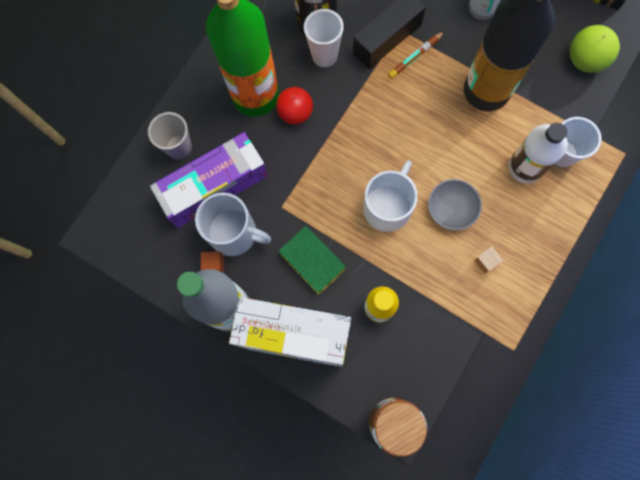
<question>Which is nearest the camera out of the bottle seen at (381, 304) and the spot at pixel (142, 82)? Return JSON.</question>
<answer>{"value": "bottle seen at (381, 304)"}</answer>
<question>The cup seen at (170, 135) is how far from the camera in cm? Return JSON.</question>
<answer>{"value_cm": 111.3}</answer>
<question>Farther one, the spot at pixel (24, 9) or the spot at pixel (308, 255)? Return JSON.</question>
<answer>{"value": "spot at pixel (24, 9)"}</answer>
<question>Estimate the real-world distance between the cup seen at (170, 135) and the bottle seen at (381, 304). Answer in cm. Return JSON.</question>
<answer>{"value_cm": 49.7}</answer>
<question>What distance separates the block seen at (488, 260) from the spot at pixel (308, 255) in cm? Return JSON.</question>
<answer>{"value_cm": 30.3}</answer>
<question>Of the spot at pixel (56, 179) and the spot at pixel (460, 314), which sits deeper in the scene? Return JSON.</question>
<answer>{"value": "spot at pixel (56, 179)"}</answer>
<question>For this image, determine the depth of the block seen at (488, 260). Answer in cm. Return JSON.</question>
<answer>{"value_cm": 102.7}</answer>
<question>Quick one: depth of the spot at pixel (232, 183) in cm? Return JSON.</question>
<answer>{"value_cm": 104.1}</answer>
